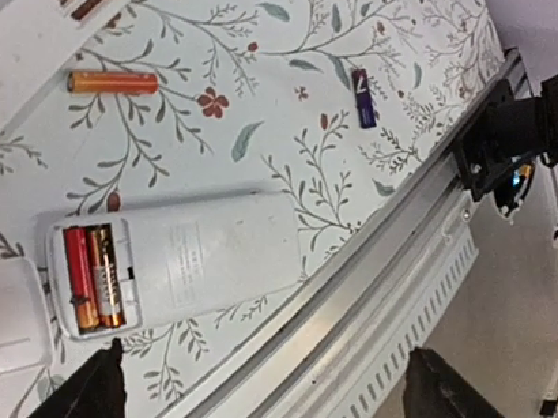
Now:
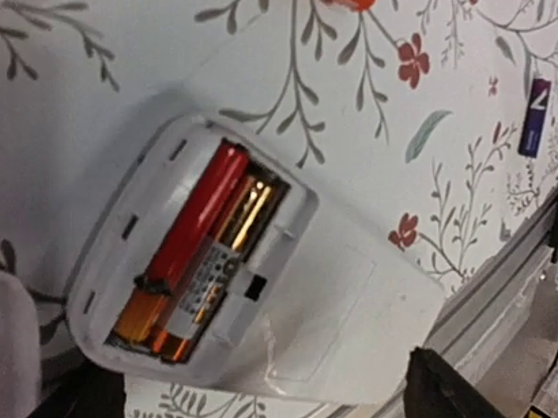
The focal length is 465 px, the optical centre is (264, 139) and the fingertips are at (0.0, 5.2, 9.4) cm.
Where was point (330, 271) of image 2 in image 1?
[162, 242]
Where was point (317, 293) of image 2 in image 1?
[164, 255]
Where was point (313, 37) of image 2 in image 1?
[135, 115]
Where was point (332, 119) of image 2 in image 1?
[165, 151]
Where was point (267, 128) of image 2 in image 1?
[125, 167]
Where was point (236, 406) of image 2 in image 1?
[177, 332]
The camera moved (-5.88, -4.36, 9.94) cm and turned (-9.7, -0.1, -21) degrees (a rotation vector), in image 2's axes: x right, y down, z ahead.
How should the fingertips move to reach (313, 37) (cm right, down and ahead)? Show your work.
Match in image 1: (135, 115)
Lens distortion: small
Without the rotation = (135, 115) rotated by (9.7, 0.1, 21) degrees = (164, -10)
Disparity in x = 164 − 313 = -149 px
Pixels from centre = 164 − 264 = -100 px
Depth = (focal length × move right − pixels from centre × move ahead) / disparity = (465 × (-5.88) − (-100) × 9.94) / (-149) = (-2734.2 − (-994)) / (-149) = -1740.2 / (-149) = 11.7 cm
Right of the camera = (x − centre x) × depth / focal length = (313 − 264) × 11.7 / 465 = 1.2 cm
Down from the camera = (y − centre y) × depth / focal length = (37 − 139) × 11.7 / 465 = -2.6 cm
Offset = (right, down, depth) − fingertips = (1.2, -2.6, 11.7) − (0.0, 5.2, 9.4) = (1.2, -7.8, 2.3) cm
Between the fingers? no
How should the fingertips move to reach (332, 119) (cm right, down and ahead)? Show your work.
Match in image 1: (165, 151)
Lens distortion: small
Without the rotation = (165, 151) rotated by (9.7, 0.1, 21) degrees = (181, 37)
Disparity in x = 181 − 332 = -151 px
Pixels from centre = 181 − 264 = -83 px
Depth = (focal length × move right − pixels from centre × move ahead) / disparity = (465 × (-5.88) − (-83) × 9.94) / (-151) = (-2734.2 − (-825.02)) / (-151) = -1909.18 / (-151) = 12.6 cm
Right of the camera = (x − centre x) × depth / focal length = (332 − 264) × 12.6 / 465 = 1.8 cm
Down from the camera = (y − centre y) × depth / focal length = (119 − 139) × 12.6 / 465 = -0.5 cm
Offset = (right, down, depth) − fingertips = (1.8, -0.5, 12.6) − (0.0, 5.2, 9.4) = (1.8, -5.7, 3.2) cm
Between the fingers? no
